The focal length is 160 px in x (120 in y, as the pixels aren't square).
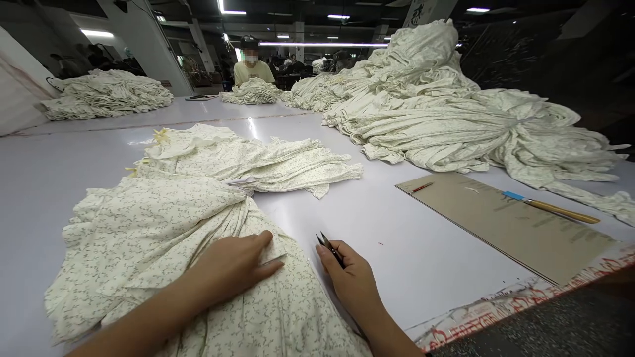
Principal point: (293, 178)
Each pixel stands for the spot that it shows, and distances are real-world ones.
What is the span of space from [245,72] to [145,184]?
2.028 m

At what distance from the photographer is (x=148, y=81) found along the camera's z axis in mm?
1179

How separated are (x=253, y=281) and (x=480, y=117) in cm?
79.0

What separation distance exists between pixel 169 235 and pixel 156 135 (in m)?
0.249

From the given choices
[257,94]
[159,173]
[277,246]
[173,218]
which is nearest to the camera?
[173,218]

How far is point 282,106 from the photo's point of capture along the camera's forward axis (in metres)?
1.416

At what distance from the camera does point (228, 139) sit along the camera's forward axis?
37.4 cm

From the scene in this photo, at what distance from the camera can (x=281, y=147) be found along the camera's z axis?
1.514 ft

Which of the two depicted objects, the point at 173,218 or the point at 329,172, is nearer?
the point at 173,218

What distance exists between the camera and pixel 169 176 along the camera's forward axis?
0.941ft

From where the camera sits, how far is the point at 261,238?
0.221 m

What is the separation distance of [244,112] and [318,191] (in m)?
1.408

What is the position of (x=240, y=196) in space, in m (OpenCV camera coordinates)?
(-0.100, 0.044, 0.290)

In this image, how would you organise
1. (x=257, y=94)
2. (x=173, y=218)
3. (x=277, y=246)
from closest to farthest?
(x=173, y=218), (x=277, y=246), (x=257, y=94)

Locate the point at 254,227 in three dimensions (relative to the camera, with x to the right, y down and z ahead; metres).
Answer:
(-0.071, 0.117, 0.280)

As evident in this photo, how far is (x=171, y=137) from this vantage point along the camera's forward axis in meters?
0.319

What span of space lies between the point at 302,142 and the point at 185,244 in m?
0.442

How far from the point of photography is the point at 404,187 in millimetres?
424

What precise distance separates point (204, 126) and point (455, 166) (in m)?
0.743

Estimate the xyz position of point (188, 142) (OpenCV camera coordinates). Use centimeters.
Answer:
(-22.8, -10.4, 33.6)

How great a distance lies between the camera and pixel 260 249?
0.201 meters

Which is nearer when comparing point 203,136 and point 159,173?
point 159,173
